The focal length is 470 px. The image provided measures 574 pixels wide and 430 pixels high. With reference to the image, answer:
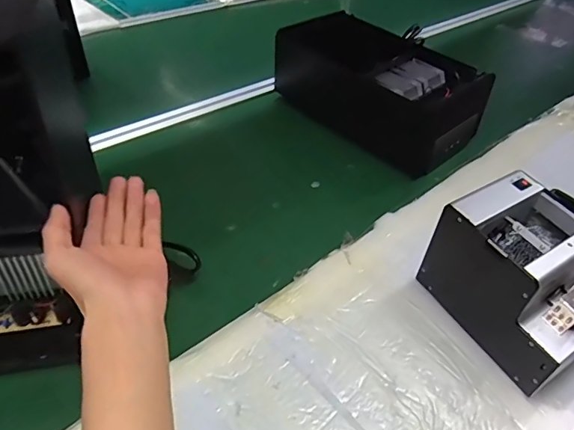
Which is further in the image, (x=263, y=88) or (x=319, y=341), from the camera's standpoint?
(x=263, y=88)

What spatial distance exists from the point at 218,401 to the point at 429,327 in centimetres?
25.1

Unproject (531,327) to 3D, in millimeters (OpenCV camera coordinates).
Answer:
(252, 115, 471)

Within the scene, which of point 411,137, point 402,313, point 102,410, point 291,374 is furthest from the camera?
point 411,137

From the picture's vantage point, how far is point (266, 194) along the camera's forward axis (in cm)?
72.6

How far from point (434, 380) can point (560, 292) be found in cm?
17.0

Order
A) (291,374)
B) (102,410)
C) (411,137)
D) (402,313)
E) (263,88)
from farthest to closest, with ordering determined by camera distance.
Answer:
1. (263,88)
2. (411,137)
3. (402,313)
4. (291,374)
5. (102,410)

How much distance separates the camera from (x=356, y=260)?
0.62m

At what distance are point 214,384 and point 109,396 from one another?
20.6cm

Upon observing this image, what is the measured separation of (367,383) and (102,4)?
119.9cm

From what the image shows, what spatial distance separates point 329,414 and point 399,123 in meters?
0.46

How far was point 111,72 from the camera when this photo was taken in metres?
0.97

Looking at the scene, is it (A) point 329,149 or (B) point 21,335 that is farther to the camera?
(A) point 329,149

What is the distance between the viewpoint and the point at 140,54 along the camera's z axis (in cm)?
99.6

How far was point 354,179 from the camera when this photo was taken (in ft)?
2.50

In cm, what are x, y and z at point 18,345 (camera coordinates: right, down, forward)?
(-28.1, 13.6, 52.3)

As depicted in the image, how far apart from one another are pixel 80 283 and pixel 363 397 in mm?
304

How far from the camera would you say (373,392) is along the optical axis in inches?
19.51

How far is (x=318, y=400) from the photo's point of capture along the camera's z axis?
489mm

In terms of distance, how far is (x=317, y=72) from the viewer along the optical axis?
814mm

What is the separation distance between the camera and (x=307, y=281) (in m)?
0.59

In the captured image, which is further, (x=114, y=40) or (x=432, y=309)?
(x=114, y=40)

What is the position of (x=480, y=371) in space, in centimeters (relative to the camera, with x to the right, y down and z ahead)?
(21.7, 17.4, 51.8)
